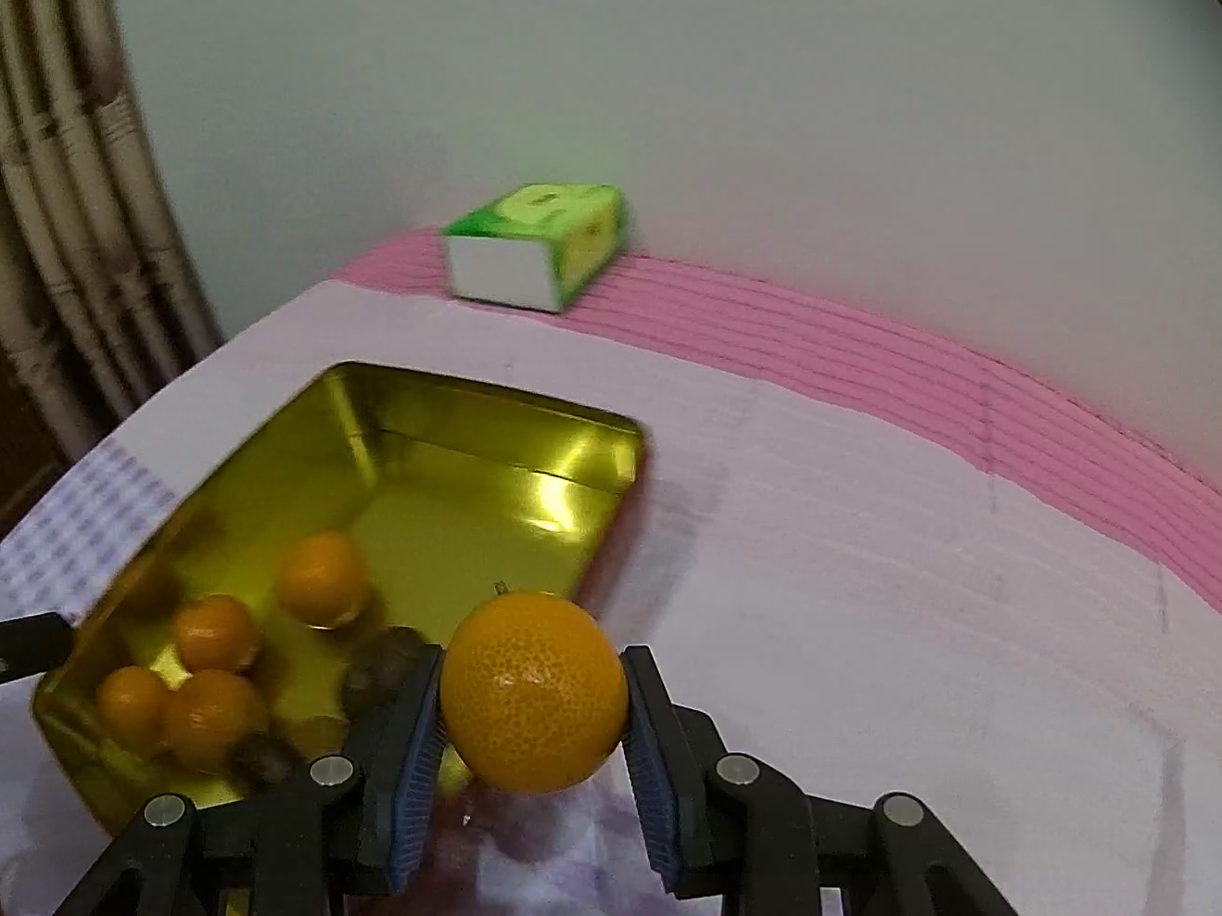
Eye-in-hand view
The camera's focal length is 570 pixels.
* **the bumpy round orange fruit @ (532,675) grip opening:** 0.034 meters
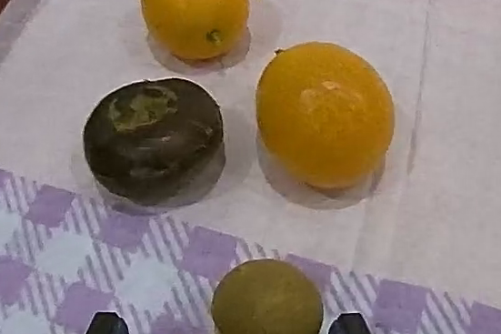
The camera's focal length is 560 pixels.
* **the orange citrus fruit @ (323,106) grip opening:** 0.038 meters
